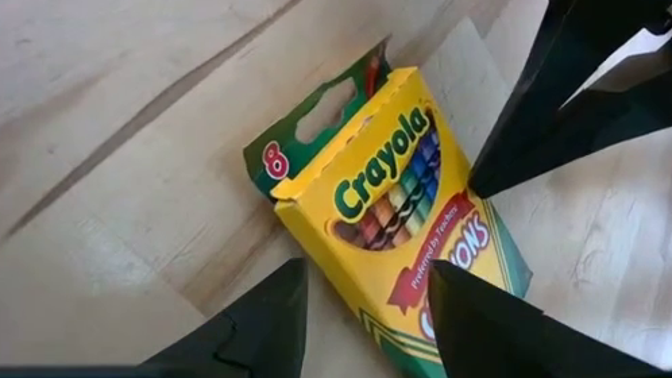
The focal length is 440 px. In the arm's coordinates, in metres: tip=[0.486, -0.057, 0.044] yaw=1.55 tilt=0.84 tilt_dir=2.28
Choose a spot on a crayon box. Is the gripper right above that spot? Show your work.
Crayon box: at (381, 211)
Where the gripper would land: (344, 276)
Gap right in the picture ≈ 0.014 m
Gap up in the picture ≈ 0.018 m
Picture right, in the arm's axes = (cos(yaw), sin(yaw)) = (cos(1.55), sin(1.55)) = (0.021, 1.000)
Picture up, in the arm's axes = (-sin(yaw), cos(yaw)) = (-1.000, 0.021)
Move = gap right × picture right + gap up × picture up = 0.014 × (0.021, 1.000) + 0.018 × (-1.000, 0.021) = (-0.018, 0.014) m
Target = tip + move = (0.486, -0.057) + (-0.018, 0.014) = (0.468, -0.043) m
Length of the move = √((-0.018)² + 0.014²) = 0.023 m
Lined up (within 0.02 m)? 0.023 ≥ 0.02, so no
